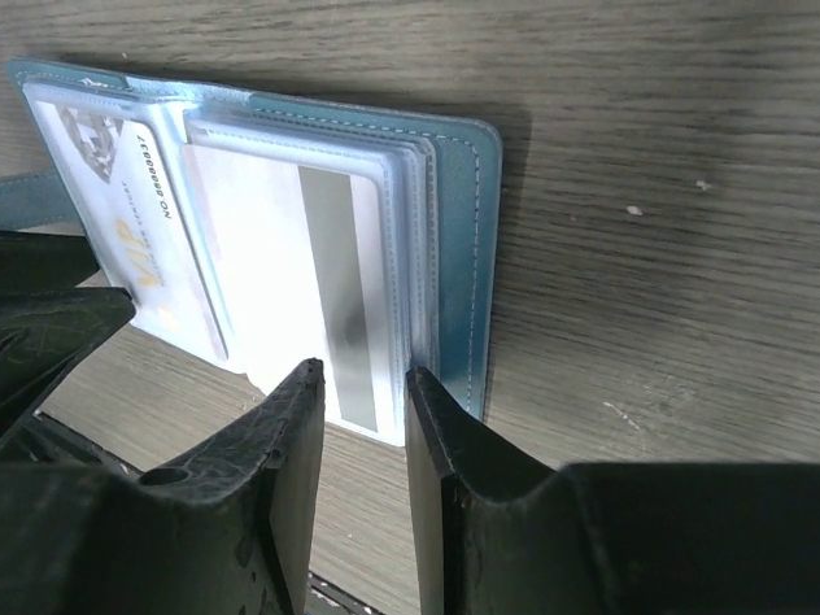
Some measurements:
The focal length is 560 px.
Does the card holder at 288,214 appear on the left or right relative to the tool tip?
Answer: Left
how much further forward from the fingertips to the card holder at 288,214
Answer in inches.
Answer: About 0.8in
